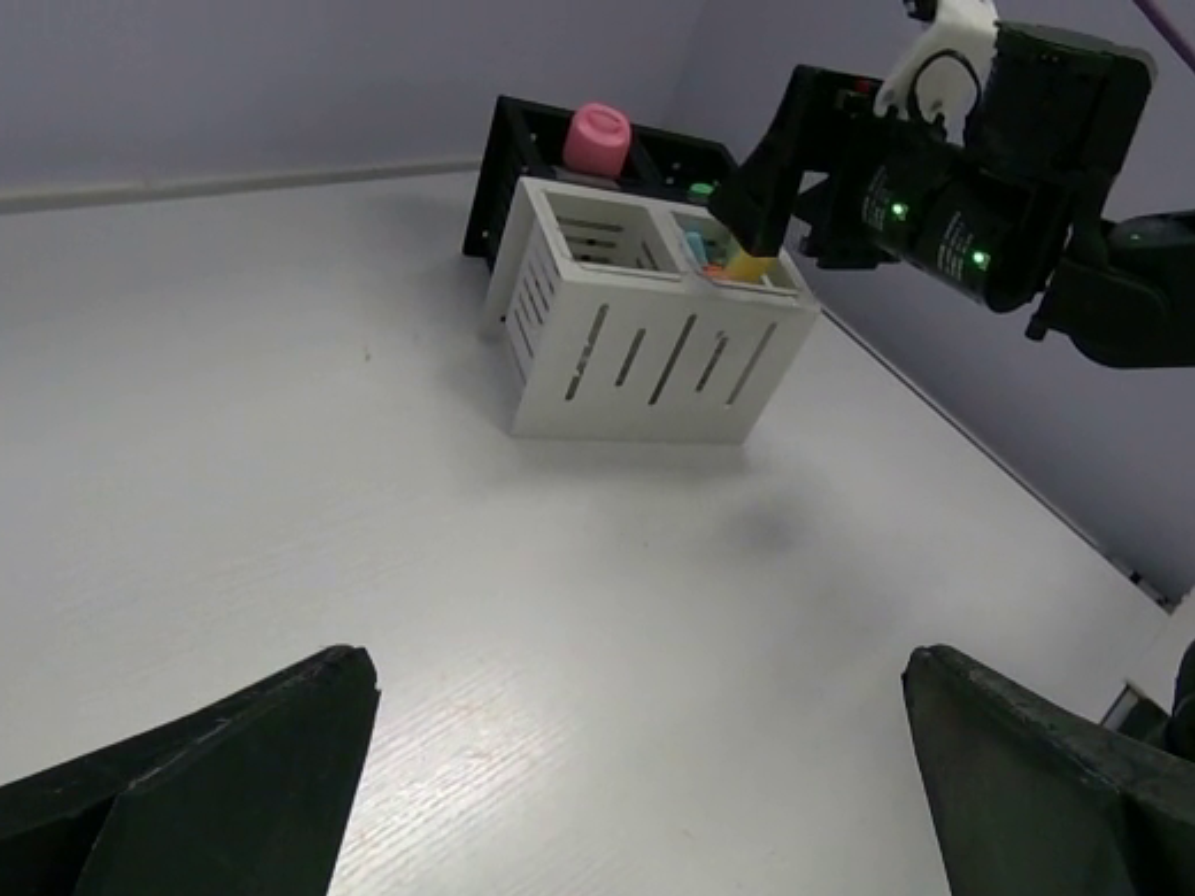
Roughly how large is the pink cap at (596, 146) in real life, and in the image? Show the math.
Actual span ≈ 4.6 cm
Endpoints: (590, 172), (606, 107)
Apparent span = √((606 − 590)² + (172 − 107)²) = 67 px
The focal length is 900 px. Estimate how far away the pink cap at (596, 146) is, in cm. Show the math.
Distance = focal length × actual span / apparent span = 900 × 4.6 / 67 = 61.8 cm
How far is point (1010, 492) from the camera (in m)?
0.792
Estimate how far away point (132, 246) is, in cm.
58.3
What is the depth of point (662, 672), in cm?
52.1
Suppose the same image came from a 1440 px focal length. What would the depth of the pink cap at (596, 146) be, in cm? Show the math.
Distance = focal length × actual span / apparent span = 1440 × 4.6 / 67 = 98.9 cm
